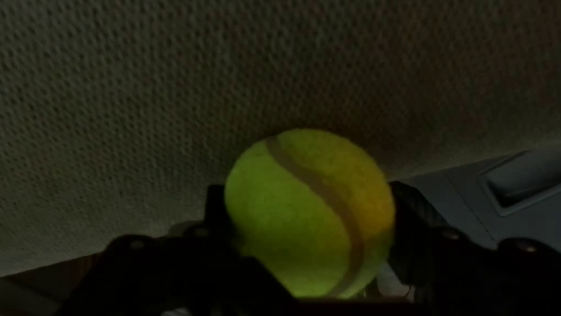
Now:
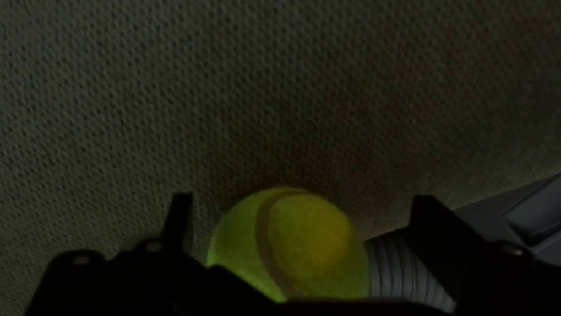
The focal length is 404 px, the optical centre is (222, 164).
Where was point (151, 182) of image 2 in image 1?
[130, 105]
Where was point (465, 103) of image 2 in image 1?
[511, 50]
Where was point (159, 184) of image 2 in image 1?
[140, 108]
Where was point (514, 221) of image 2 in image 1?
[493, 180]
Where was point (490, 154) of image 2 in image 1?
[516, 112]
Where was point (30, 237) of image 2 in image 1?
out of view
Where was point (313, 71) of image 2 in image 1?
out of view
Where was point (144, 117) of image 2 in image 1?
[126, 21]
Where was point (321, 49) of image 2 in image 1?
out of view
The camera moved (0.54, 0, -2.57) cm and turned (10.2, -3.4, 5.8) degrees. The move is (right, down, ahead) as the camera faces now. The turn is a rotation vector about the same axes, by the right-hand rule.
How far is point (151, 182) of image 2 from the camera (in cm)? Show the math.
Same point in image 1: (130, 105)
Lens distortion: small
With the camera's turn undone = (130, 105) rotated by (-10.2, 3.4, -5.8) degrees = (154, 186)
Shift in y = 186 - 182 = 4 px, too small to triangulate
Depth by eye ≈ 16.8 cm
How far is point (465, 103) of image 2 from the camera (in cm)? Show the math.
Same point in image 1: (511, 50)
Lens distortion: small
With the camera's turn undone = (511, 50) rotated by (-10.2, 3.4, -5.8) degrees = (526, 92)
Shift in x = 526 - 465 = 61 px
Pixels from centre = 526 - 222 = 304 px
Depth = (focal length × move right - pixels from centre × move ahead) / shift = (404 × 0.54 - 304 × (-2.57)) / 61 = (218.16 - (-781.28)) / 61 = 999.44 / 61 = 16.4 cm
